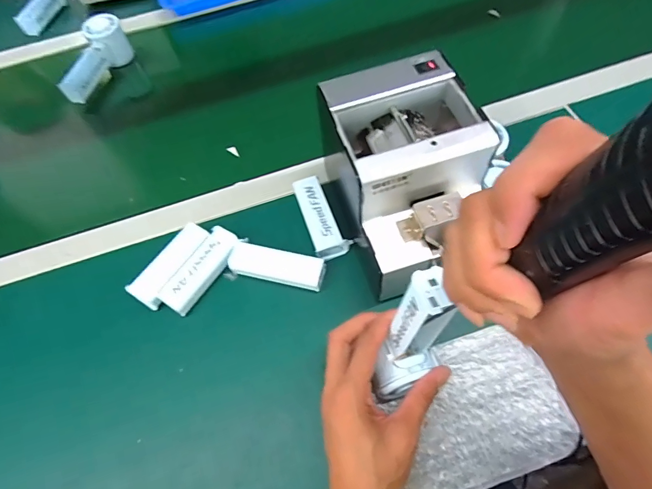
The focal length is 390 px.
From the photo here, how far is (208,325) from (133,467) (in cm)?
14.3

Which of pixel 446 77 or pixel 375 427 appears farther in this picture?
pixel 446 77

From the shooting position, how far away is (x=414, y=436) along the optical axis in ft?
0.976

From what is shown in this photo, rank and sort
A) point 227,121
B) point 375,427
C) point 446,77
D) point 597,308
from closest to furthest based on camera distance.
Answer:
point 597,308 < point 375,427 < point 446,77 < point 227,121

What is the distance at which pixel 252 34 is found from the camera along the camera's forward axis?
30.46 inches

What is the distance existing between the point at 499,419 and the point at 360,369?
0.483 ft

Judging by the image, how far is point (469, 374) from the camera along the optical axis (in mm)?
373

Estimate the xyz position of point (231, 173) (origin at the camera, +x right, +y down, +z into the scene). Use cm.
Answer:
(-19.5, -14.5, 80.2)

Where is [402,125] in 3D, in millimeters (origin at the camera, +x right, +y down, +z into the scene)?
(69, -108, 356)

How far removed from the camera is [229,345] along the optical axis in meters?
0.403

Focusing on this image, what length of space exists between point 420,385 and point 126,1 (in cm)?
84.2

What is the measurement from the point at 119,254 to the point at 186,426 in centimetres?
24.9

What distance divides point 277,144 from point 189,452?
598 mm

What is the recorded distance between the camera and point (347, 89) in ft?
1.189

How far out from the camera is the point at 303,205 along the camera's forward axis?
0.459 meters

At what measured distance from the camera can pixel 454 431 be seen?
35.0 cm

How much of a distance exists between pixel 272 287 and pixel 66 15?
0.750m

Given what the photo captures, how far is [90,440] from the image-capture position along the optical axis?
39.4cm

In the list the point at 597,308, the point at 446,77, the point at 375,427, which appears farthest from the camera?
the point at 446,77

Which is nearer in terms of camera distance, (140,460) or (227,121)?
(140,460)

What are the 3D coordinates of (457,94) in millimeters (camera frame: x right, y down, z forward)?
(120, -137, 356)

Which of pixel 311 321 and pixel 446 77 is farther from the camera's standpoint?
pixel 311 321

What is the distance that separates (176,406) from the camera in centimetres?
38.6
